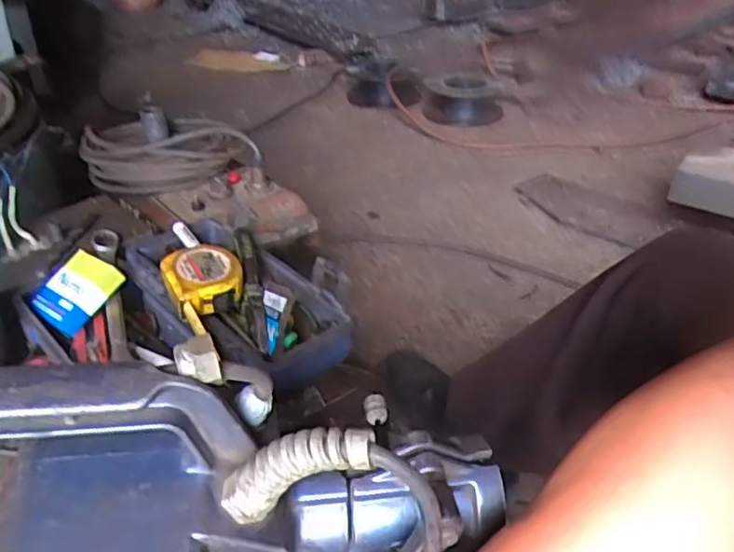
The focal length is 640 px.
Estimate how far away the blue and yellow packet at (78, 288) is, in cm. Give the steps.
Edges: (107, 262), (48, 324)
Physical size ≈ 8.7 cm
Size in pixels = sqrt((107 - 48)^2 + (324 - 262)^2) = 86 px
Distance from the camera = focal length * physical size / size in pixels = 640 * 8.7 / 86 = 64.7 cm
